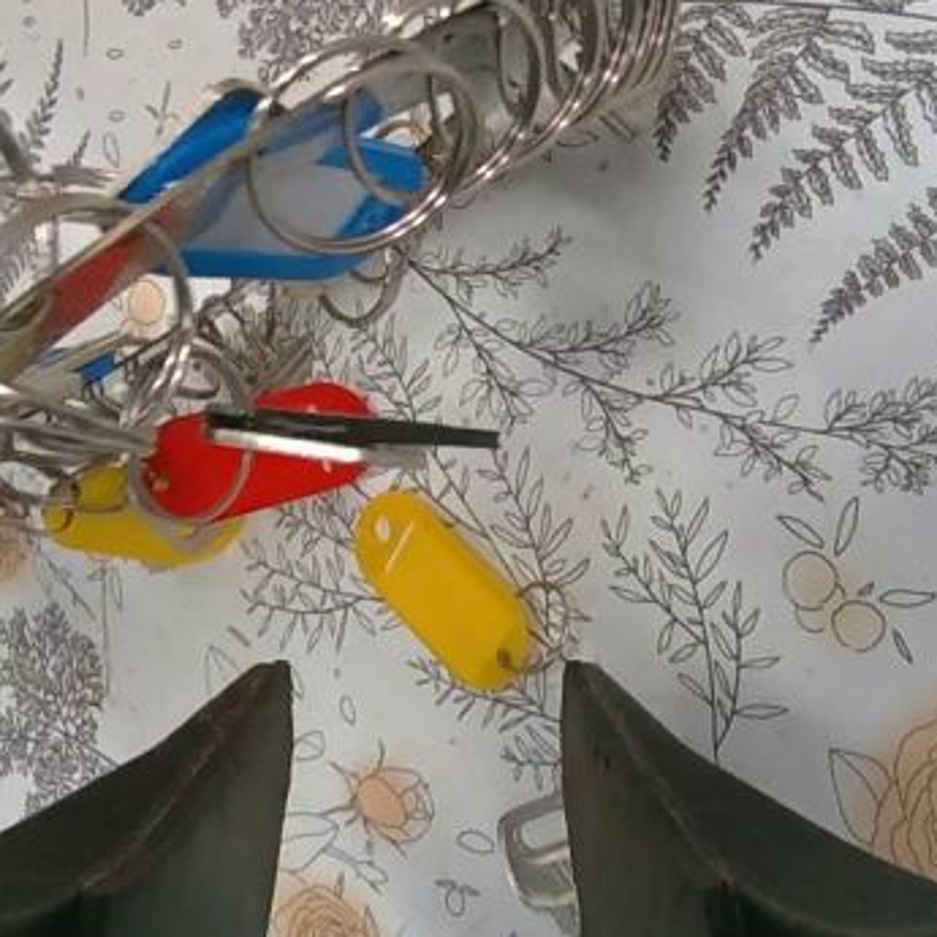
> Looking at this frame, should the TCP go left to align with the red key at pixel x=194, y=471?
yes
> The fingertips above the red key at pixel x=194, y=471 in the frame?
no
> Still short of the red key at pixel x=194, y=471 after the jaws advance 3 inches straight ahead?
no
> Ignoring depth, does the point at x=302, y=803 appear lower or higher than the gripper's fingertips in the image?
lower
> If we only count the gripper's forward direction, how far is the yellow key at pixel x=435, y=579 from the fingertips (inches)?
2.0 inches
